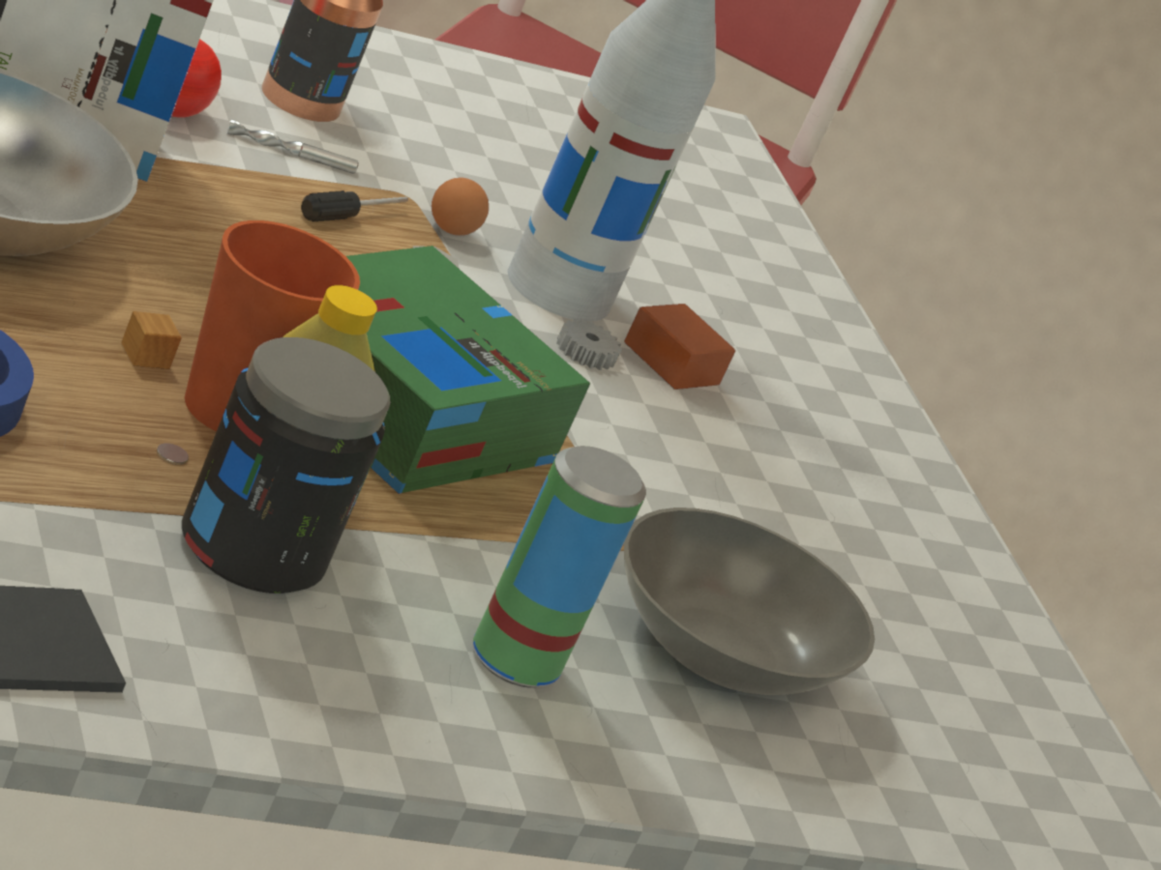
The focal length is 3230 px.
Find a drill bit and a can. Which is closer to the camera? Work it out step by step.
Drill bit: pixel (297, 148), depth ≈ 223.2 cm
Can: pixel (558, 565), depth ≈ 174.5 cm
Depths: 174.5 < 223.2
Closer: can
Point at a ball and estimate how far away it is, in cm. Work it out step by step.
Position in the image: (460, 206)
Opposite edges: (431, 206), (489, 206)
Size in the image = 489 - 431 = 58 px
Actual size ≈ 3.9 cm
Depth = focal length · actual size / size in the image = 3230 · 3.9 / 58 = 217.2 cm
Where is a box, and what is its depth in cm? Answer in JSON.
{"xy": [459, 376], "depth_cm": 192.5}
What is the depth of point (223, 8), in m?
2.396
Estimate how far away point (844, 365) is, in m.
2.292
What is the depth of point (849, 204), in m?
4.872
